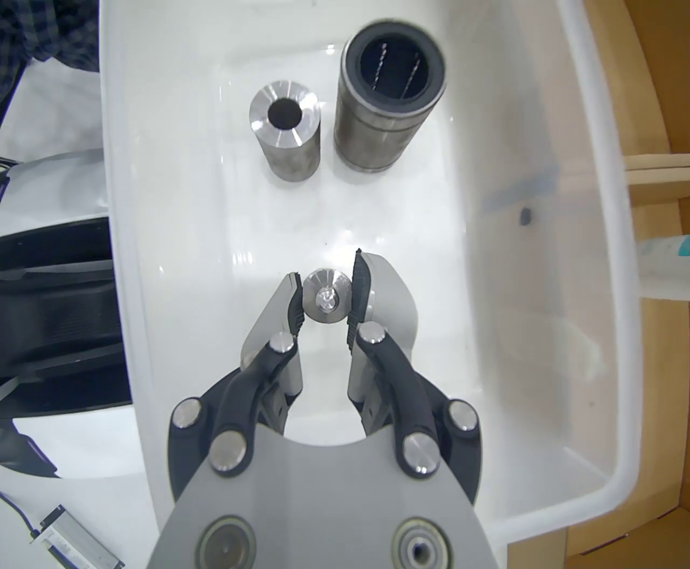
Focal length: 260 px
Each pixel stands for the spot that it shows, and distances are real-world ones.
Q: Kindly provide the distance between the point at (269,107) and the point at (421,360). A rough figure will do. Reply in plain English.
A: Straight line: 19 centimeters.
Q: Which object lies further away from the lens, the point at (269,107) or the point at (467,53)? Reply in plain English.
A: The point at (467,53) is further away.
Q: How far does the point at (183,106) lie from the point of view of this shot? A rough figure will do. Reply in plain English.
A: Depth: 18 centimeters.
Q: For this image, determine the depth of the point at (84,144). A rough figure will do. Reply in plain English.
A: 74 centimeters, roughly.
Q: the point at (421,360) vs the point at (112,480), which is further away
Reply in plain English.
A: The point at (112,480) is more distant.
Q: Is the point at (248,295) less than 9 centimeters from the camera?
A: No.
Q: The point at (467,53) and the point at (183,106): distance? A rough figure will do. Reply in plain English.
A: Best guess: 20 centimeters.
